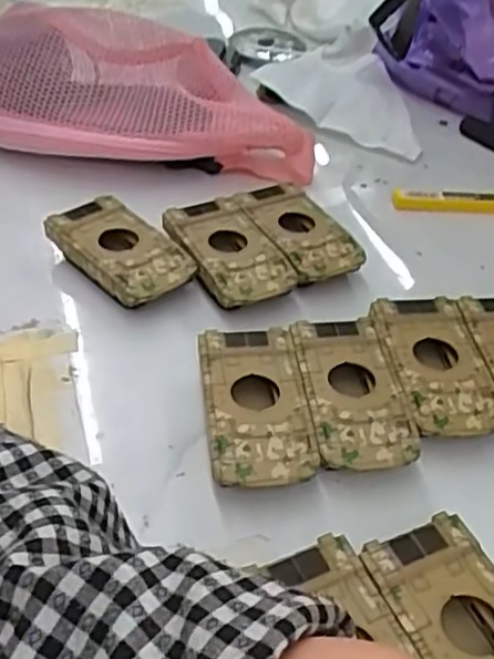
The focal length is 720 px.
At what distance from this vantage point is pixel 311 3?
81.2 cm

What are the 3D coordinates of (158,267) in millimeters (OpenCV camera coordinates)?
(-52, -37, 432)

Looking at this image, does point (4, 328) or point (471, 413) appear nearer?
point (471, 413)

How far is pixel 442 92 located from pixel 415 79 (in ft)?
0.088

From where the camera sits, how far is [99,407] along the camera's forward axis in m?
0.377

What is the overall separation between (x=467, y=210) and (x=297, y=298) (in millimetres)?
180

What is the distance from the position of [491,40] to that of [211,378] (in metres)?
0.406

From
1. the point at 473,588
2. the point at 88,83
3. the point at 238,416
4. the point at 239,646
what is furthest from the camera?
the point at 88,83

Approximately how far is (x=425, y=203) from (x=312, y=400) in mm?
249

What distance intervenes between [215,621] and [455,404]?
0.721 feet

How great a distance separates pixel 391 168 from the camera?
59.4 cm

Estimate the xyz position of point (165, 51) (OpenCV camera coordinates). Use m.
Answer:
(-0.061, -0.210, 0.557)

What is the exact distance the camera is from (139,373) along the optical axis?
0.397 metres

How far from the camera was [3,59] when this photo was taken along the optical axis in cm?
55.4

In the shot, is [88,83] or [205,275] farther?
[88,83]

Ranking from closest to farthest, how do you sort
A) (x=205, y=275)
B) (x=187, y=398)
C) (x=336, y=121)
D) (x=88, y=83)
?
(x=187, y=398), (x=205, y=275), (x=88, y=83), (x=336, y=121)

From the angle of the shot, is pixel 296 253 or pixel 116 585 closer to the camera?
pixel 116 585

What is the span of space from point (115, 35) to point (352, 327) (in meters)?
0.320

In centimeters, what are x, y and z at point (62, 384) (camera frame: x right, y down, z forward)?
(-9.9, 3.0, 38.7)

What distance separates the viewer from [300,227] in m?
0.475

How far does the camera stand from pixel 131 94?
0.551 m

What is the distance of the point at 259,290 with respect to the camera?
424 mm

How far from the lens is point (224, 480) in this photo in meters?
0.323
